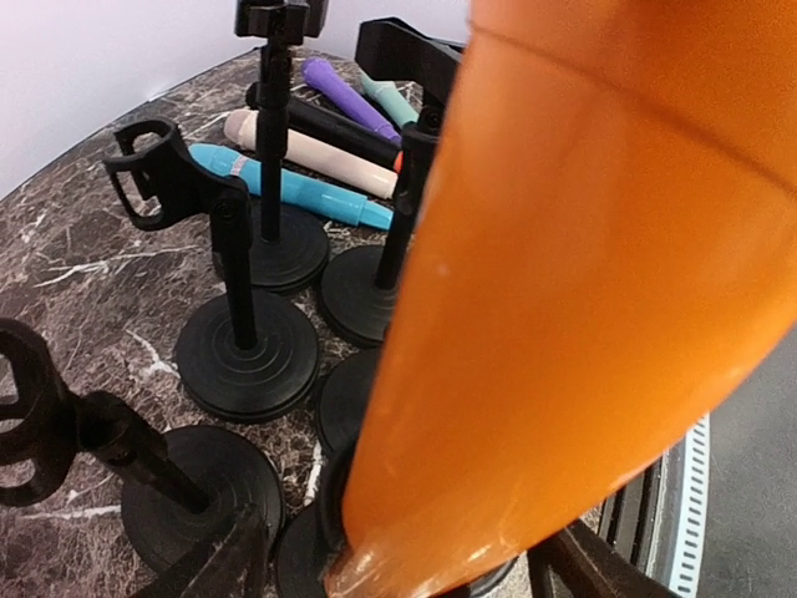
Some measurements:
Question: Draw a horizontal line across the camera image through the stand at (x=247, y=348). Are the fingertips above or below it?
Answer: Below.

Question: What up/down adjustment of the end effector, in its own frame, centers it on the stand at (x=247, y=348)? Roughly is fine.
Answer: Down 64mm.

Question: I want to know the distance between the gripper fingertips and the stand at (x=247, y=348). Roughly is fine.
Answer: 230mm.

